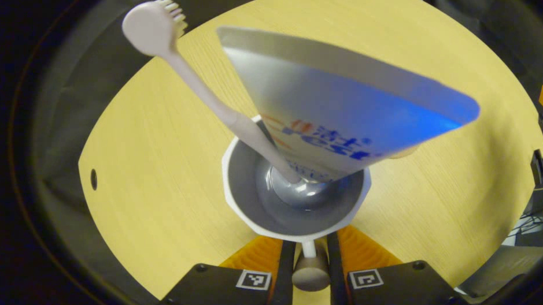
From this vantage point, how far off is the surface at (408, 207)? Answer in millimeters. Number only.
175

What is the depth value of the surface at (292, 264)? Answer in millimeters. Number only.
89

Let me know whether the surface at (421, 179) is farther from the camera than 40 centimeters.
no

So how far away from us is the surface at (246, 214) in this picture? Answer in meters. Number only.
0.109

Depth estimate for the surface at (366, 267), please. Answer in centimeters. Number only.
7.0

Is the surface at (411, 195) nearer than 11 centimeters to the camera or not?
no

